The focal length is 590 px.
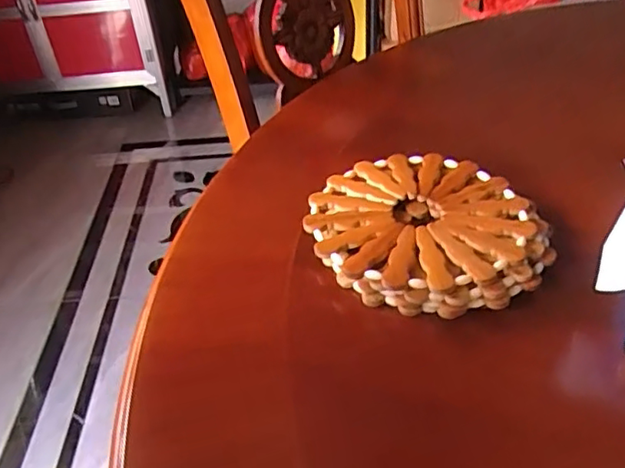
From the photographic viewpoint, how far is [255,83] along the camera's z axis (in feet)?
7.01

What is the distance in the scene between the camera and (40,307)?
1.46m

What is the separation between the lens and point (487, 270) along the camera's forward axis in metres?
0.41

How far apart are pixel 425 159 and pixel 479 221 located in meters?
0.09

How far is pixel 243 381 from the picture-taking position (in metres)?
0.40

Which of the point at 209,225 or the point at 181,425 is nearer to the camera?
the point at 181,425

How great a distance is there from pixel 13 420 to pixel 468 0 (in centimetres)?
175.3

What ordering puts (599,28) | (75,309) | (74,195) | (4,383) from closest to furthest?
(599,28) < (4,383) < (75,309) < (74,195)

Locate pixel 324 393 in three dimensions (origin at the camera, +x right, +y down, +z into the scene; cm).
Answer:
(0.8, 10.5, 38.4)

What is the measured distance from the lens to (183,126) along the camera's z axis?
2170 mm

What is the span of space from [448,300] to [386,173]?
145 millimetres

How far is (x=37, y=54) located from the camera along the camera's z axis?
191.0 centimetres

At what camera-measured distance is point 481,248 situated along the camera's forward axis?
0.43 m

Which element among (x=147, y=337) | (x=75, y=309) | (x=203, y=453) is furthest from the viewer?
(x=75, y=309)

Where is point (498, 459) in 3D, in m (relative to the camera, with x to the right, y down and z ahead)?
(0.107, 0.129, 0.335)

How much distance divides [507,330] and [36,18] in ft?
6.13

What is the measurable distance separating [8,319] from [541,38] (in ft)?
4.17

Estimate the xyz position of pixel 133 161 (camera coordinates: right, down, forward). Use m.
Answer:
(-0.626, -0.254, 2.056)

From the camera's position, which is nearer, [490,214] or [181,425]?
[181,425]

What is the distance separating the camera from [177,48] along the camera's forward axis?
2038 millimetres

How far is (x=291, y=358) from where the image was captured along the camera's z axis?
1.342ft

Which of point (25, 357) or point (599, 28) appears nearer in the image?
point (599, 28)

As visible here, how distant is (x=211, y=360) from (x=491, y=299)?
197 millimetres
